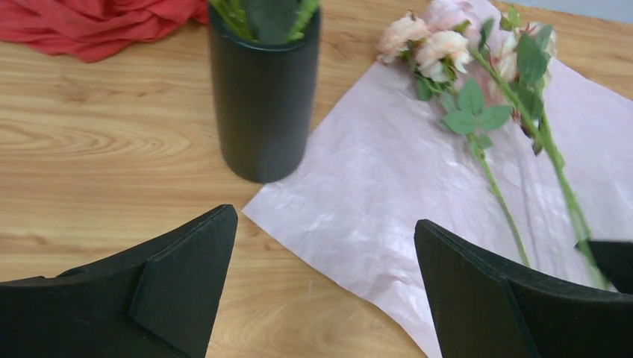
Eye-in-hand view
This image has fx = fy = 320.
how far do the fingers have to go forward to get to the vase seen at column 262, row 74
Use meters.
~0.103 m
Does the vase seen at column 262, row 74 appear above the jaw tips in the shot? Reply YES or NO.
YES
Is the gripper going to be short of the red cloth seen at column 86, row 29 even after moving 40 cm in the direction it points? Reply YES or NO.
NO
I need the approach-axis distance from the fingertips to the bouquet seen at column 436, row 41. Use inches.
~13.2 in
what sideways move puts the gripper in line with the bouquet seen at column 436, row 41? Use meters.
right 0.145 m
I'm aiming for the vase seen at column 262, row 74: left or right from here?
left
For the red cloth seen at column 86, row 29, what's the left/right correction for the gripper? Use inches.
left 10.4 in
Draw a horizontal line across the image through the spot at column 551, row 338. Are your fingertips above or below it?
above
